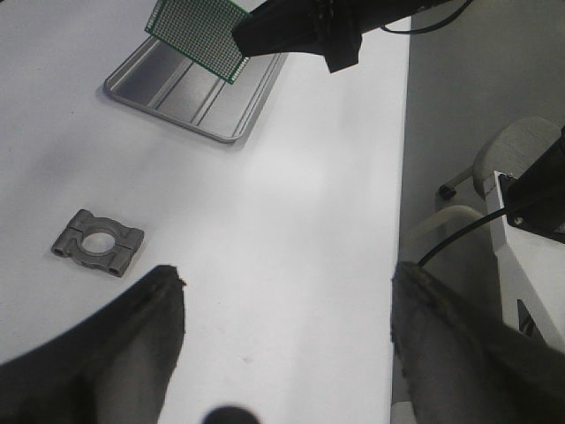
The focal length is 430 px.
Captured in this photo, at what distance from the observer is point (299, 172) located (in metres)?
0.443

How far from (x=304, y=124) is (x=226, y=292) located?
23.2cm

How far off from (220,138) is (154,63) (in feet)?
0.431

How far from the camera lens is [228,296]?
1.097 feet

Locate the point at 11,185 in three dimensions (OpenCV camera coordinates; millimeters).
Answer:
(-213, -6, 343)

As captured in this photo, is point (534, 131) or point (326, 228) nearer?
point (326, 228)

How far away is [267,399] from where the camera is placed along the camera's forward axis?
0.295 m

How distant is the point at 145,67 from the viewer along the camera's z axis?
475 millimetres

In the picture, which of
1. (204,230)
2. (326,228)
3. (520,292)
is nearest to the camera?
(204,230)

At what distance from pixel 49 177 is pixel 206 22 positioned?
0.179 metres

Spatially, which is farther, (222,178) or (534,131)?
(534,131)

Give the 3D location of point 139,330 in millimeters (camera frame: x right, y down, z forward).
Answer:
(-28, 27, 86)

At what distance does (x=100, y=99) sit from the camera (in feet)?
1.409

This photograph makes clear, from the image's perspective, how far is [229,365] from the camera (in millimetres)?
302

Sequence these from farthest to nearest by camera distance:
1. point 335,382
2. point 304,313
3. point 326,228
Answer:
1. point 326,228
2. point 304,313
3. point 335,382

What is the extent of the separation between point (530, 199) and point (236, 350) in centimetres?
35.0

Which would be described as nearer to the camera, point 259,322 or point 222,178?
point 259,322

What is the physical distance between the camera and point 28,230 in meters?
0.323

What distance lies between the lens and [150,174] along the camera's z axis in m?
0.388

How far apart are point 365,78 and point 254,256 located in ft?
1.126

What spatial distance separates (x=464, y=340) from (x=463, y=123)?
205.4 cm

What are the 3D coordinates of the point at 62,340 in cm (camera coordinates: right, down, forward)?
(-3.9, 2.6, 7.7)

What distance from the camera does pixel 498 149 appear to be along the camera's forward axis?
1.141 meters
